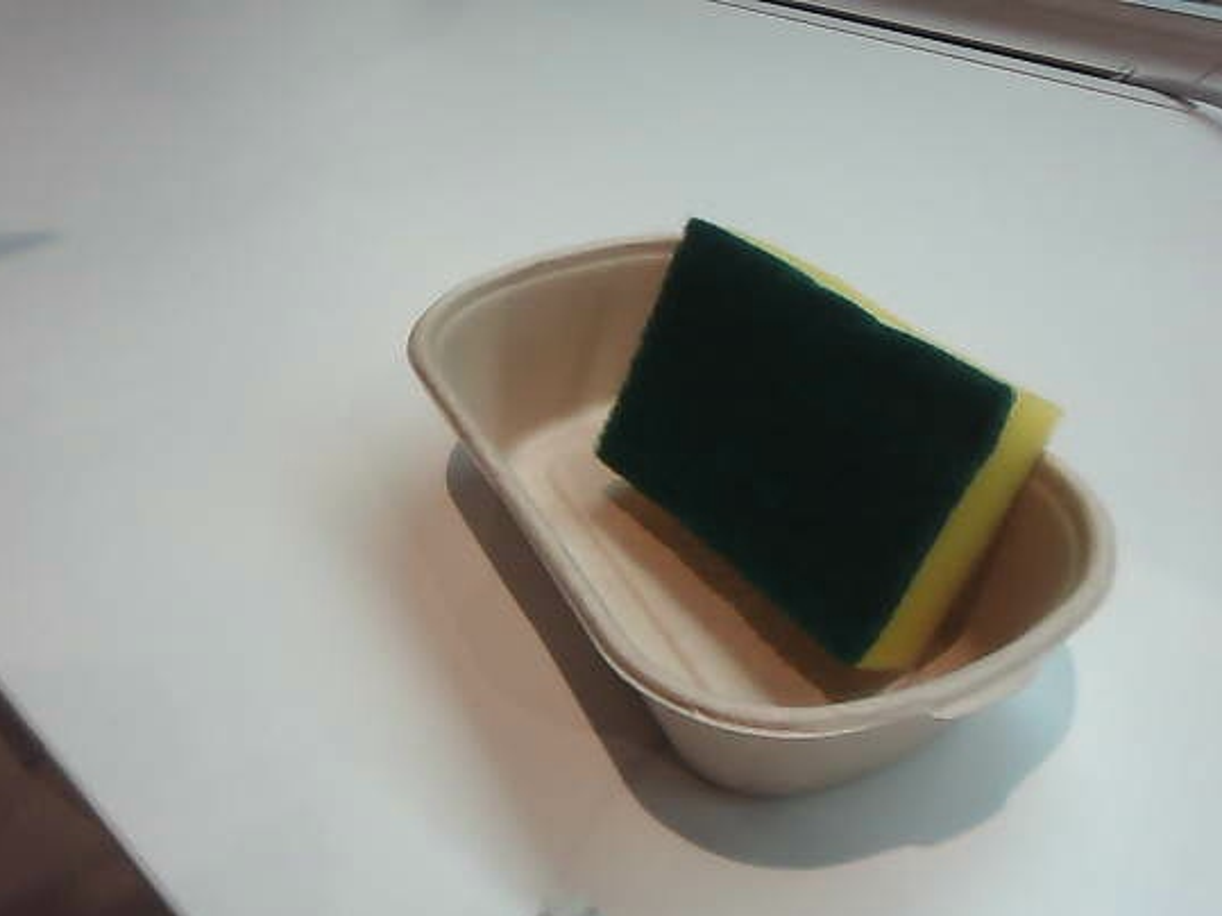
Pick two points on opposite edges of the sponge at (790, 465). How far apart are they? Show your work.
Real span ~ 6.9 cm
Edges: (734, 564), (881, 309)
Span in pixels = sqrt((881 - 734)**2 + (564 - 309)**2) = 294 px
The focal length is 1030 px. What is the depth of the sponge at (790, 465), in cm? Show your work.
Distance = focal length * real span / span in pixels = 1030 * 6.9 / 294 = 24.2 cm
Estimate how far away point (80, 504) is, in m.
0.306
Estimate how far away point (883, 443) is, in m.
0.228
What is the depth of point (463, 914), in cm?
20.7
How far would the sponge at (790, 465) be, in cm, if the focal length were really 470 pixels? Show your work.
Distance = focal length * real span / span in pixels = 470 * 6.9 / 294 = 11.0 cm
